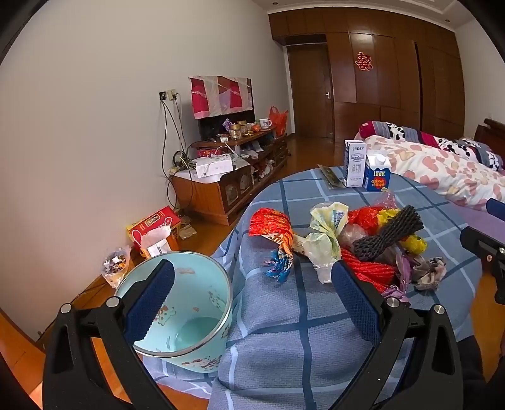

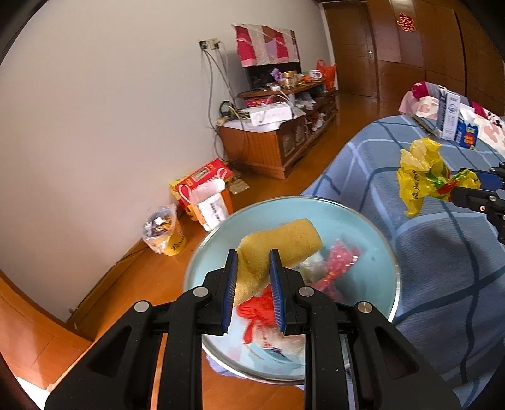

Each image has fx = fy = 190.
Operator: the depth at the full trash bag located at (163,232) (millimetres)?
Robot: Looks like 921 millimetres.
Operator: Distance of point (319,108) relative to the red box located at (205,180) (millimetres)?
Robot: About 1303 millimetres.
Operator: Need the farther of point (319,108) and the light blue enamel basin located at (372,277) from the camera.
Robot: Point (319,108), I'd say.
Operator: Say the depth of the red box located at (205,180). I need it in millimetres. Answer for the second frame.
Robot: Approximately 1075 millimetres.
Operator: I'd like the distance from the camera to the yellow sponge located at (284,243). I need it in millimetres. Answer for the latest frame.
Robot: The yellow sponge located at (284,243) sits about 129 millimetres away.
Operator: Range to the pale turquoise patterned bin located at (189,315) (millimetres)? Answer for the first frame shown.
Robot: 428 millimetres from the camera.
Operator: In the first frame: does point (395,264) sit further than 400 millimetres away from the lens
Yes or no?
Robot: No
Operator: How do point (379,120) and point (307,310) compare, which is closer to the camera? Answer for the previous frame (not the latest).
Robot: Point (307,310), it seems.
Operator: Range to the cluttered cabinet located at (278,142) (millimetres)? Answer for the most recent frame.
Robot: The cluttered cabinet located at (278,142) sits about 1137 millimetres away.
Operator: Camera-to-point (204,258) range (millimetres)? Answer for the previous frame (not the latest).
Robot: Approximately 346 millimetres.
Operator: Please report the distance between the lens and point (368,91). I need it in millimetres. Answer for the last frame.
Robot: Roughly 2768 millimetres from the viewpoint.
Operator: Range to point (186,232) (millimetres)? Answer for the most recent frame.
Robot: Somewhere near 1118 millimetres.
